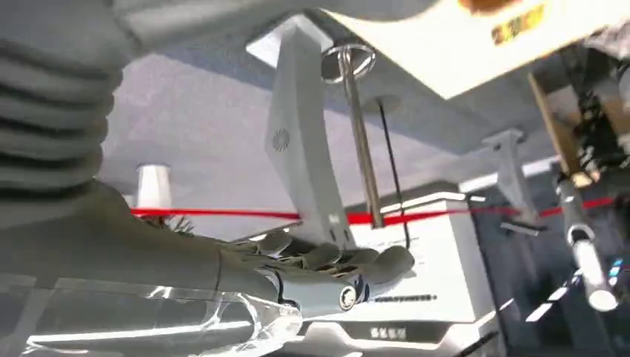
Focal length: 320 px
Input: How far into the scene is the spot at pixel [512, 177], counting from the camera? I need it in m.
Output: ~3.184 metres
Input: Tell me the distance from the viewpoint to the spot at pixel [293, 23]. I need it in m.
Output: ~1.351 metres
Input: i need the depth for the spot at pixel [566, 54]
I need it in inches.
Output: ~66.4 inches
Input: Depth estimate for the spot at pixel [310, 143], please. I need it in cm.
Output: ~128.8 centimetres
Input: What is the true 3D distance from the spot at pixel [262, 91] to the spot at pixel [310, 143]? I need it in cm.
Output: ~76.1 centimetres
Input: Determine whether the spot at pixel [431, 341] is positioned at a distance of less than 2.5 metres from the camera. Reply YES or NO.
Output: NO
